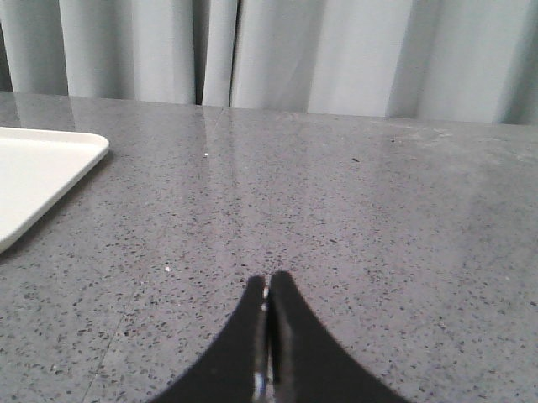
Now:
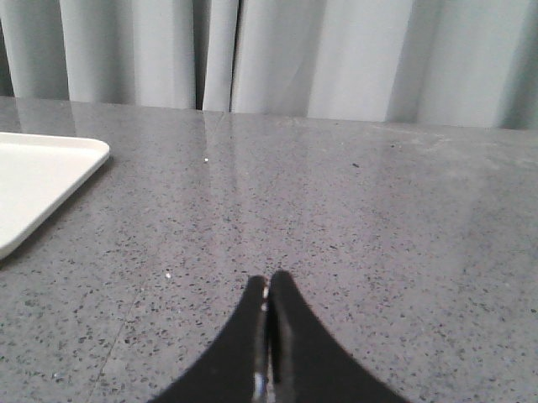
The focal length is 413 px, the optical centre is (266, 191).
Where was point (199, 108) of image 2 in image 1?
[199, 103]
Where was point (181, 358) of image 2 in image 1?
[180, 351]
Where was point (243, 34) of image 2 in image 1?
[242, 28]
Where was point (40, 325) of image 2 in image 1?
[40, 318]
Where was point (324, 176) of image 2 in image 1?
[323, 171]
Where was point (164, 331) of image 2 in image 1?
[163, 323]
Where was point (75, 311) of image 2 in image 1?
[74, 304]
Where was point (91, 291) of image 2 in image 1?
[90, 284]
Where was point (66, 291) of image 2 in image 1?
[66, 285]
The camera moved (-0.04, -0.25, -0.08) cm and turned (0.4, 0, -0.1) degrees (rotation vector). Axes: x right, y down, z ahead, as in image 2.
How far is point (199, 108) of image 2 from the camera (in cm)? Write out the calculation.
Match in image 1: (199, 103)
Lens distortion: small
With the camera's turn undone = (199, 103) rotated by (-0.4, 0, 0.1) degrees = (199, 106)
Parallax in y = 106 - 108 = -2 px, too small to triangulate
Depth ~ 63.7 cm
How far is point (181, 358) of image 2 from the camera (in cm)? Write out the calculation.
Match in image 1: (180, 351)
Lens distortion: small
With the camera's turn undone = (180, 351) rotated by (-0.4, 0, 0.1) degrees = (179, 354)
Parallax in y = 354 - 358 = -4 px, too small to triangulate
Depth ~ 20.4 cm
